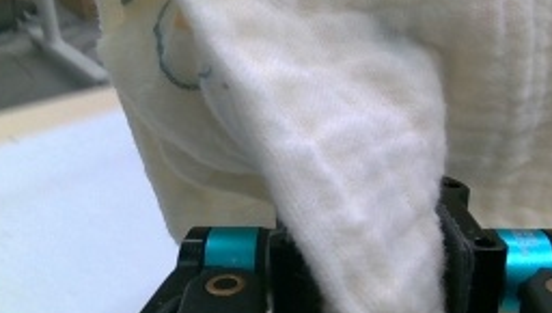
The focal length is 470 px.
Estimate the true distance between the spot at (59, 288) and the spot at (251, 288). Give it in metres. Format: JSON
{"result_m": 0.207}
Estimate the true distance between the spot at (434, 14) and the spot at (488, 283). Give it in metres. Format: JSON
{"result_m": 0.063}
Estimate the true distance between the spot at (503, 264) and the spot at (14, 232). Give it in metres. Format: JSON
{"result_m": 0.272}
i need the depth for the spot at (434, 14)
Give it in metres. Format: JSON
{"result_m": 0.107}
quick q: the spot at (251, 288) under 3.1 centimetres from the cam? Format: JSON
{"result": false}
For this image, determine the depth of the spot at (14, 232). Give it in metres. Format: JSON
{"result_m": 0.274}
